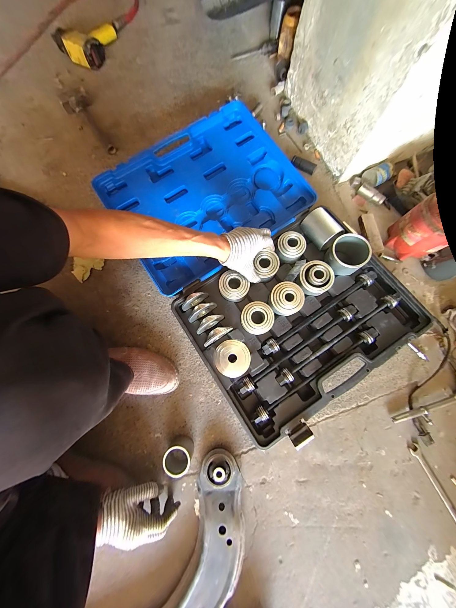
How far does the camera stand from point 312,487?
1.507ft

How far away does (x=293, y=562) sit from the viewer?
43.5cm

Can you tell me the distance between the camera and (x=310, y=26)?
0.532m

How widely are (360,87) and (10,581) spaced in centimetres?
95.4

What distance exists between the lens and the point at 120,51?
0.750 metres

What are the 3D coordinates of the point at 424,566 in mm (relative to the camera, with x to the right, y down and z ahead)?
(412, 548, 424)

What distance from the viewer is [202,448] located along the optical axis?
479 mm

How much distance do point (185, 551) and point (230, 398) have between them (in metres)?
0.326

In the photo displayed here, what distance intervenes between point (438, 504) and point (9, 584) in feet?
2.414

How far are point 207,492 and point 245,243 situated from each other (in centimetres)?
53.9

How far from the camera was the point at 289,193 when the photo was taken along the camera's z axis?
585 mm

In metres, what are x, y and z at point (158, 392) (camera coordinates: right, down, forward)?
(-0.163, 0.208, 0.479)

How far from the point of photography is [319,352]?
47.8 centimetres

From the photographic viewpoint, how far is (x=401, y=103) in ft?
1.430

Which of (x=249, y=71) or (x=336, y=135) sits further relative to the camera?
(x=249, y=71)

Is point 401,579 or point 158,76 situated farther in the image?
point 158,76

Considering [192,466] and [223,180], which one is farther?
[223,180]

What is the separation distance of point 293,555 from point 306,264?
0.642 m

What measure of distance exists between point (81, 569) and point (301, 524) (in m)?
0.419

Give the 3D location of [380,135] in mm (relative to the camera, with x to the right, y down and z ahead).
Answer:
(375, -415, 499)

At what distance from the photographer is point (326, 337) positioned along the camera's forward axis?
484mm
